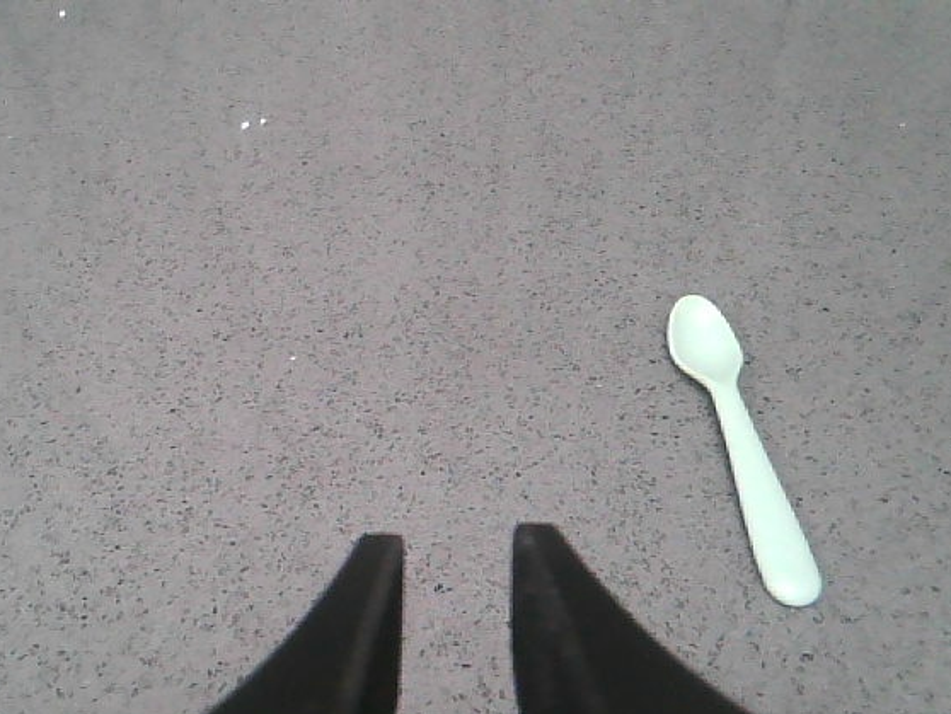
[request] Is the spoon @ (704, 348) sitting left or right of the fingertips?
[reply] right
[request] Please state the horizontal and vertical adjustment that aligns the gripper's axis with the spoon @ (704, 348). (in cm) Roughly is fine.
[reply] right: 12, down: 6
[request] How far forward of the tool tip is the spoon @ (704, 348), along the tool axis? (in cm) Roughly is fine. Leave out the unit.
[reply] 27
